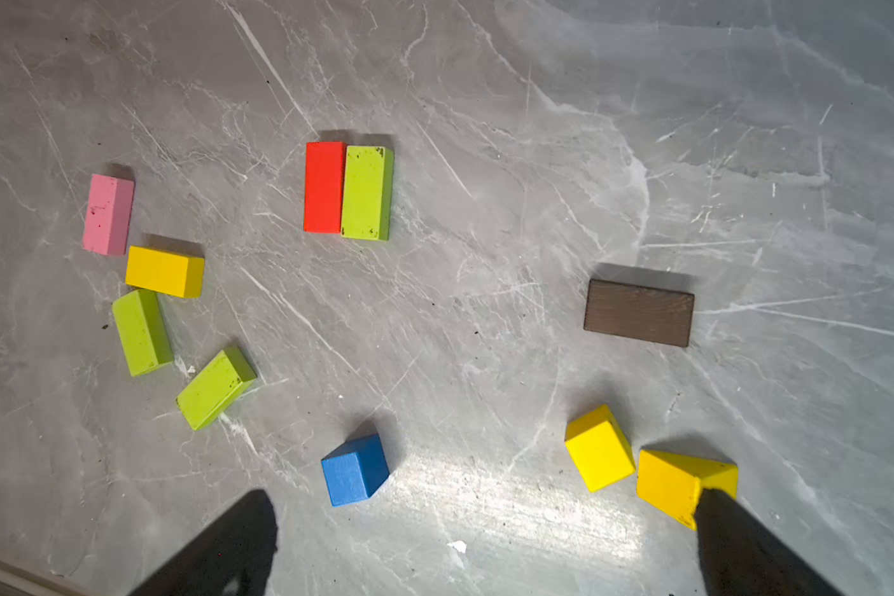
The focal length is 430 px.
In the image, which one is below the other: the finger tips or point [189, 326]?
the finger tips

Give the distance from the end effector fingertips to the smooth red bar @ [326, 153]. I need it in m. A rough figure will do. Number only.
0.27

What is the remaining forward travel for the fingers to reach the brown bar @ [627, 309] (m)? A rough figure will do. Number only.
0.15

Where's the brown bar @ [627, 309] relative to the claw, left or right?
right

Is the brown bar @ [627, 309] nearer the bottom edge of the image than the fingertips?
no

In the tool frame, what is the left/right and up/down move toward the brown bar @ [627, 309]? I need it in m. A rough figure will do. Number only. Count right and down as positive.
0.09, 0.05

